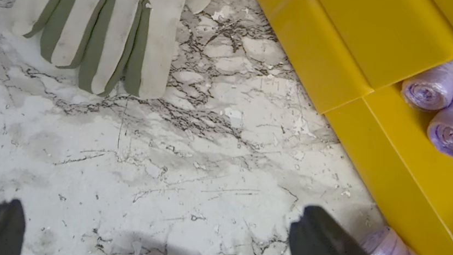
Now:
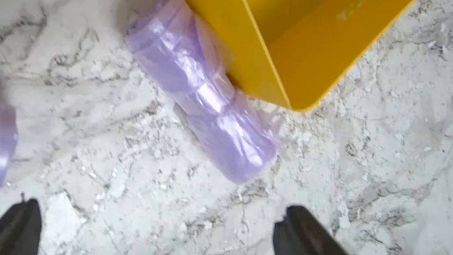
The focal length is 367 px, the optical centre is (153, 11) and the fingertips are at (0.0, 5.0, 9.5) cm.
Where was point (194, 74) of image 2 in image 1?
out of view
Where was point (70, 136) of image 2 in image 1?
out of view
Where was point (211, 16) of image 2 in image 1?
[423, 251]
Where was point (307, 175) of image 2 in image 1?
out of view
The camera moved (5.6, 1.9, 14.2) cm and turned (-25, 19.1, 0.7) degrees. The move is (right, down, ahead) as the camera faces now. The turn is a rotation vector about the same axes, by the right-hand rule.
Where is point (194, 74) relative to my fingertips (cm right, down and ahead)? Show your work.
Match in image 1: out of view, so can't triangulate
Estimated depth ≈ 19.2 cm
Right of the camera ≈ 2.1 cm
Down from the camera ≈ 3.1 cm
From the fingertips = (right, down, depth) - fingertips = (2.1, 3.1, 19.2) - (0.0, 5.0, 9.5) = (2.1, -1.9, 9.7) cm
Between the fingers? no
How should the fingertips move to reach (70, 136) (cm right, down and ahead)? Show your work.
Match in image 1: out of view, so can't triangulate
Estimated depth ≈ 19.7 cm
Right of the camera ≈ -4.5 cm
Down from the camera ≈ 6.3 cm
From the fingertips = (right, down, depth) - fingertips = (-4.5, 6.3, 19.7) - (0.0, 5.0, 9.5) = (-4.5, 1.3, 10.2) cm
Between the fingers? no
